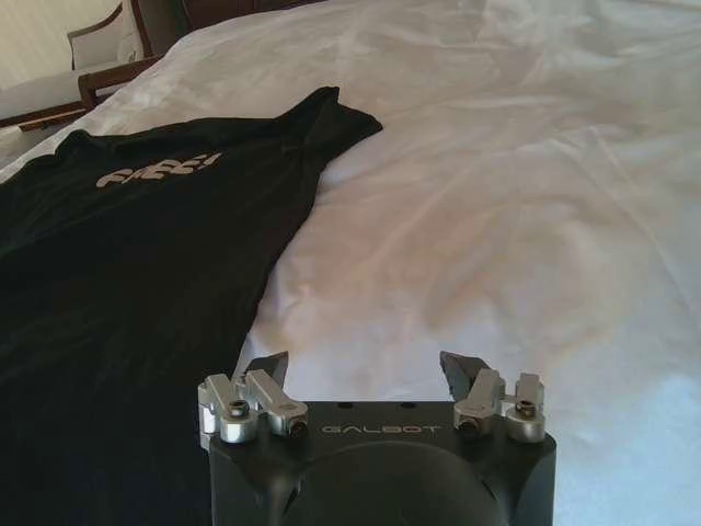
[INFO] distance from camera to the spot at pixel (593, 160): 35 cm.
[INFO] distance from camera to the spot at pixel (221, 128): 62 cm.
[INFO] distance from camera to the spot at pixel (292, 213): 42 cm.
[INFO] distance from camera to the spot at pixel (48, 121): 336 cm.
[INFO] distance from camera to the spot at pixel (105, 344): 32 cm.
